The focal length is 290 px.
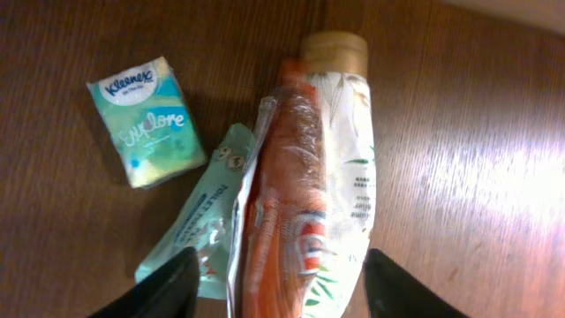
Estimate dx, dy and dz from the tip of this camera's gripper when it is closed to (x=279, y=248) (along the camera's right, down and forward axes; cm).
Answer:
(0.0, 1.8, 7.3)

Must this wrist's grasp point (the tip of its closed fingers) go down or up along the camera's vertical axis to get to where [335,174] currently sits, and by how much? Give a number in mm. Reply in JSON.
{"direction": "up", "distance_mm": 24}

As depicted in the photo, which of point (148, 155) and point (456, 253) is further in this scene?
point (456, 253)

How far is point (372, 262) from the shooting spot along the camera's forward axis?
8.6 cm

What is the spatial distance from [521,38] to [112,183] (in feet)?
1.235

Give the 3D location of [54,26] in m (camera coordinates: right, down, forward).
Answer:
(-0.171, -0.100, 0.215)

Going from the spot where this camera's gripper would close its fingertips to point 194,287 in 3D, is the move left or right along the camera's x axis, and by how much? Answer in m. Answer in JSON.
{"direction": "left", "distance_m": 0.027}

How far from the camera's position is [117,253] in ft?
0.700

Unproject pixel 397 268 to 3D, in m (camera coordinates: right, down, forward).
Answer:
(0.032, 0.030, 0.077)

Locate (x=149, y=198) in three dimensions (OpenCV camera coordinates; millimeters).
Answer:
(-100, 31, 218)

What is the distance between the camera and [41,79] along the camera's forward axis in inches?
8.34

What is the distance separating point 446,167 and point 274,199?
0.168 m

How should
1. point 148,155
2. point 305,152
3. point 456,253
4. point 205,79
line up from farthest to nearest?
1. point 456,253
2. point 205,79
3. point 148,155
4. point 305,152

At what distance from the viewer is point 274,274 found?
0.168 metres

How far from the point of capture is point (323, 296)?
0.593ft

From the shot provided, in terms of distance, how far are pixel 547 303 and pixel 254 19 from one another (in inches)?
13.99

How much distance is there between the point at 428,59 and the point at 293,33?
0.398 feet

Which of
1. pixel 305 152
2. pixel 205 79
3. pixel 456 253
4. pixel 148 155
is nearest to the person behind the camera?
pixel 305 152

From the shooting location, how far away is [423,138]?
9.68 inches

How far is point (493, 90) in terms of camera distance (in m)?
0.257

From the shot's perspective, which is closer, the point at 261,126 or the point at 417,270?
the point at 261,126

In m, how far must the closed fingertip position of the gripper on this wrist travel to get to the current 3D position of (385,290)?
0.034

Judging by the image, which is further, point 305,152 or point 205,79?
point 205,79

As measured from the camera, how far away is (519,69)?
0.261 metres

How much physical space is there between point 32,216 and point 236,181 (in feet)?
0.508

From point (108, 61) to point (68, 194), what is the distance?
10.5 cm

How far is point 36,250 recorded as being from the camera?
206 millimetres
